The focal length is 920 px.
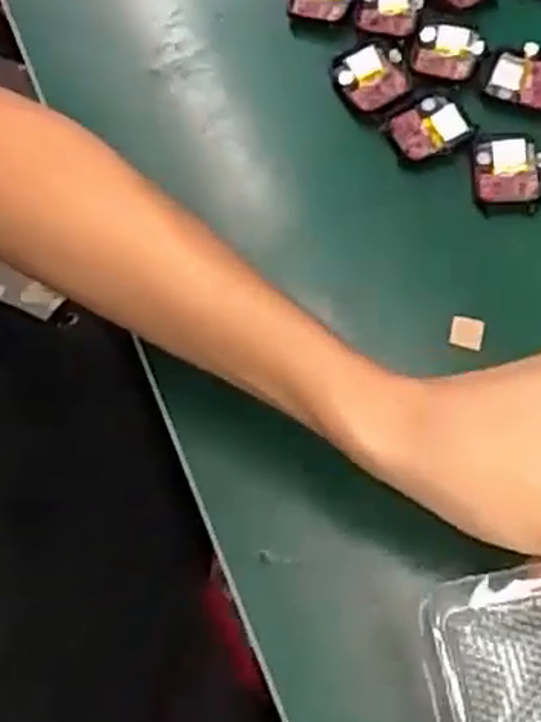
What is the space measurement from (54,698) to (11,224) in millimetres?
244

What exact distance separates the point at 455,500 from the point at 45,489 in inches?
8.81

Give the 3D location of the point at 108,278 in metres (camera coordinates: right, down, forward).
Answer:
(-0.069, -0.036, 0.395)

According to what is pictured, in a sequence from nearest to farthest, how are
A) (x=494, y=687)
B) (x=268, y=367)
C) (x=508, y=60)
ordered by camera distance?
1. (x=494, y=687)
2. (x=268, y=367)
3. (x=508, y=60)

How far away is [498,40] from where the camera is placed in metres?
0.502

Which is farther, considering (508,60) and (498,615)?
(508,60)

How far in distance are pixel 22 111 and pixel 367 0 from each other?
22.1 centimetres

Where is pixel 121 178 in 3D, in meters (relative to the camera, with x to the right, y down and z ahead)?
(-0.065, -0.080, 0.402)

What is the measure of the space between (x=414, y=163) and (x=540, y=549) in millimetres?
249

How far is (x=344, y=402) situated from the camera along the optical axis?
349 mm

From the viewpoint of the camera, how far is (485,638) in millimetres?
324

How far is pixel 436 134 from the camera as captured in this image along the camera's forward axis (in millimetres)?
491

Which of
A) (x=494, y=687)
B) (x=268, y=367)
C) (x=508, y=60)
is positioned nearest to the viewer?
(x=494, y=687)

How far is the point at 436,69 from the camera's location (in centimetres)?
50.2

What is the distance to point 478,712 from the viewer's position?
1.042 ft

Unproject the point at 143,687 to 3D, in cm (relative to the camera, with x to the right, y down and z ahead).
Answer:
(-6.6, 17.0, 50.7)

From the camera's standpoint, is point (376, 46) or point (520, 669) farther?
point (376, 46)

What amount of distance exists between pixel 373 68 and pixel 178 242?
196 millimetres

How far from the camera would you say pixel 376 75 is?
505mm

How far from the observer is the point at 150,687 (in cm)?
50.7

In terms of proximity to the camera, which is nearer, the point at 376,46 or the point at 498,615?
the point at 498,615

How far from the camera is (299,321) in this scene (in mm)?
363

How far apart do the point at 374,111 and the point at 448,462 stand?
24.3 centimetres
